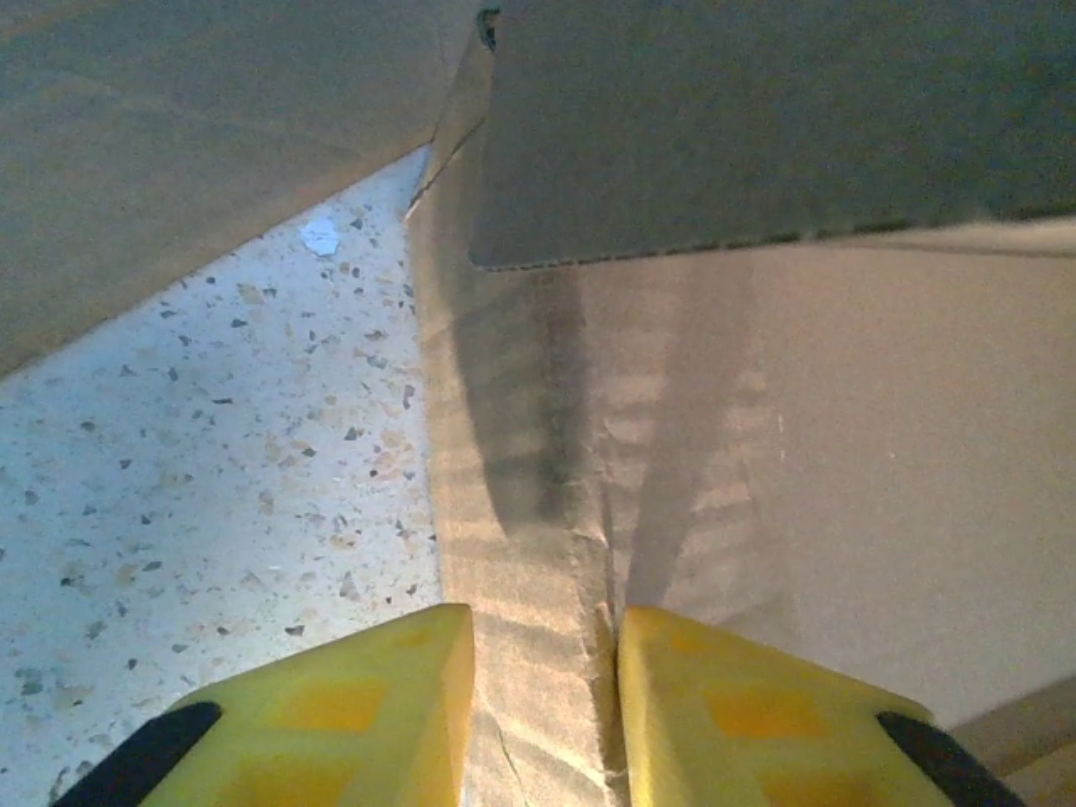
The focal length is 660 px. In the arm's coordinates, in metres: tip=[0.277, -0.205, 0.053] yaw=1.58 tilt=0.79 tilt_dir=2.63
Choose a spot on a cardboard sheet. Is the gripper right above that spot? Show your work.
Cardboard sheet: pixel (170, 130)
Where the gripper would land: (502, 627)
Gap right in the image ≈ -0.058 m
Gap up in the image ≈ 0.089 m
Image right, in the arm's axes = (cos(yaw), sin(yaw)) = (cos(1.58), sin(1.58)) = (-0.009, 1.000)
Image up, in the arm's axes = (-sin(yaw), cos(yaw)) = (-1.000, -0.009)
Move = gap right * image right + gap up * image up = -0.058 * (-0.009, 1.000) + 0.089 * (-1.000, -0.009) = (-0.088, -0.059) m
New position = tip + move = (0.277, -0.205) + (-0.088, -0.059) = (0.189, -0.264) m
Length of the move = sqrt((-0.088)^2 + (-0.059)^2) = 0.106 m
Lined up (within 0.02 m)? 0.106 >= 0.02, so no
